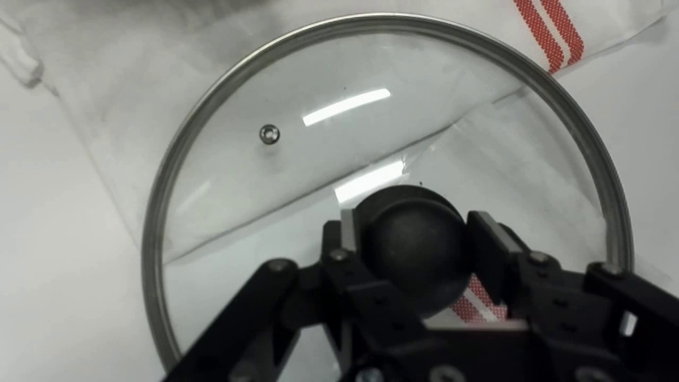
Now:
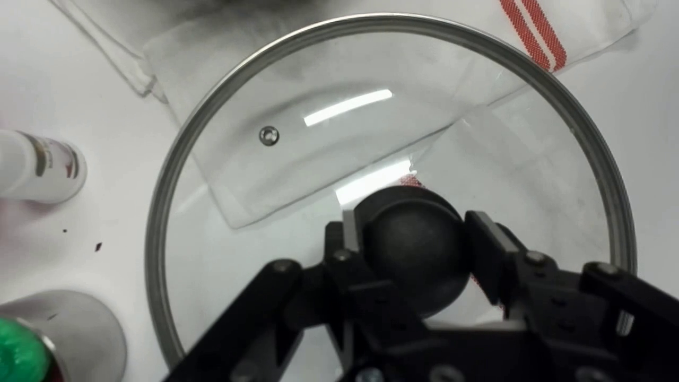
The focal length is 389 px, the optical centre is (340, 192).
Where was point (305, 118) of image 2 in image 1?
moved
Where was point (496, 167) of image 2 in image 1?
[498, 186]
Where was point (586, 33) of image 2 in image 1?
[607, 19]
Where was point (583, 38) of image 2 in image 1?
[603, 26]
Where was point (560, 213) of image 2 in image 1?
[579, 245]
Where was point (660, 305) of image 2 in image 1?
on the gripper
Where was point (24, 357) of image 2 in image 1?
out of view
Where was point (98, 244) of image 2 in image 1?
out of view
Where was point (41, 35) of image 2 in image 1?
out of view
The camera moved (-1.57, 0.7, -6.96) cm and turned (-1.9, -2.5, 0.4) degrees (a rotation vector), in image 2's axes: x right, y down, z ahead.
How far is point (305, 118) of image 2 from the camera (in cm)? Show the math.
Same point in image 1: it moved, so can't triangulate
Depth by eye ≈ 28.2 cm
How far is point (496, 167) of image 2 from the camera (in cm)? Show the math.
Same point in image 1: (498, 186)
Lens distortion: small
With the camera's turn undone = (498, 186) rotated by (1.9, 2.5, -0.4) degrees = (518, 172)
Parallax in x = 518 - 496 = 22 px
Pixels from centre = 518 - 340 = 178 px
Depth = (focal length · move right - pixels from centre · move ahead) / parallax = (389 · (-1.57) - 178 · (-6.96)) / 22 = (-610.73 - (-1238.88)) / 22 = 628.15 / 22 = 28.6 cm
